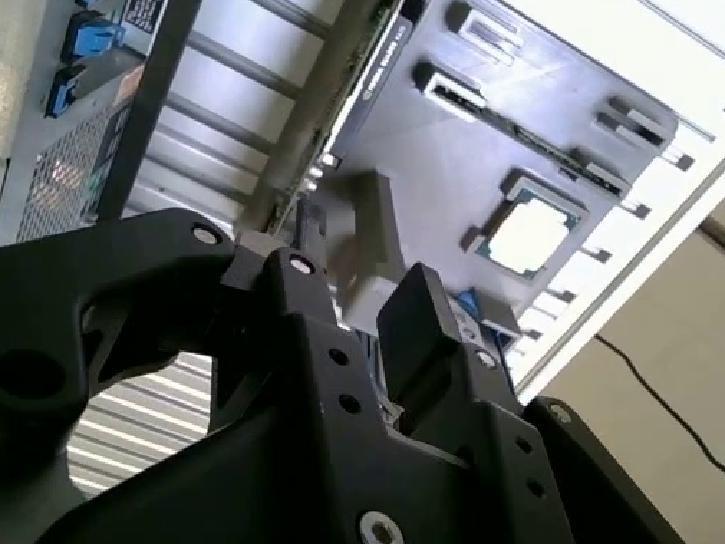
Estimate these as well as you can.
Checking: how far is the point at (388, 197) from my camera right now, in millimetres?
335 millimetres, roughly.
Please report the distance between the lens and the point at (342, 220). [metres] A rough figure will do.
It's 0.38 metres away.
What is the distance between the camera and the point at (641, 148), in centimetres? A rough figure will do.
That's 36 centimetres.
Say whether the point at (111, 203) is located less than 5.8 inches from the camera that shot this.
nope
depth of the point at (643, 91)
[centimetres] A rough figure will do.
35 centimetres or so.
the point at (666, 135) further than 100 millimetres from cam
yep
